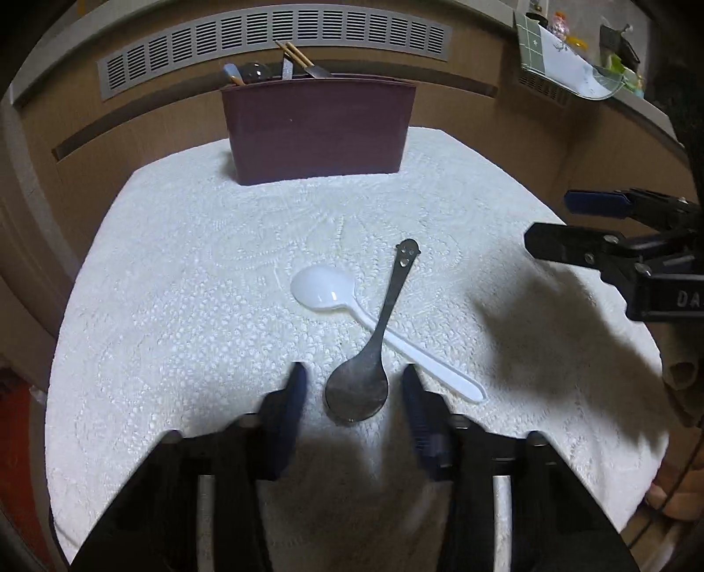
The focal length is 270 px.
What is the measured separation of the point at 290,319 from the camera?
15.0 cm

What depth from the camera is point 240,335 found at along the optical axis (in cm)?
14.1

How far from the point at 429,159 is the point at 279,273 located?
0.263 metres

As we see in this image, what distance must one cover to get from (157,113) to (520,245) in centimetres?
51.3

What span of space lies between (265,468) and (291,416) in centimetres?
2.5

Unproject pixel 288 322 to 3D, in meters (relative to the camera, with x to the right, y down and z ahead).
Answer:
(-0.036, 0.014, 0.149)

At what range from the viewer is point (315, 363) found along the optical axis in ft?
0.441

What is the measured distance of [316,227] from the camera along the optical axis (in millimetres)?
203

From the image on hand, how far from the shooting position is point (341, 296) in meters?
0.162

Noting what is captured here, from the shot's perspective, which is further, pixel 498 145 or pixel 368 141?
pixel 498 145

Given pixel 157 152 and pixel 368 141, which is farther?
pixel 157 152

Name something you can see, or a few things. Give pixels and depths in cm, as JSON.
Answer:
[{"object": "white spoon", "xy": [324, 288], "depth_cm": 16.5}]

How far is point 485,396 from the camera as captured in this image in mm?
125

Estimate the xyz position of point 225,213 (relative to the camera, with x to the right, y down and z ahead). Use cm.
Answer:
(-11.2, -7.4, 21.3)

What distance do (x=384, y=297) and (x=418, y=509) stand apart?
0.392 feet

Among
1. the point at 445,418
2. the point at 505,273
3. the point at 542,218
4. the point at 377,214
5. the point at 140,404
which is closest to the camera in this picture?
the point at 445,418

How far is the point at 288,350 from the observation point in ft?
0.453

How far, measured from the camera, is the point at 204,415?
0.362ft
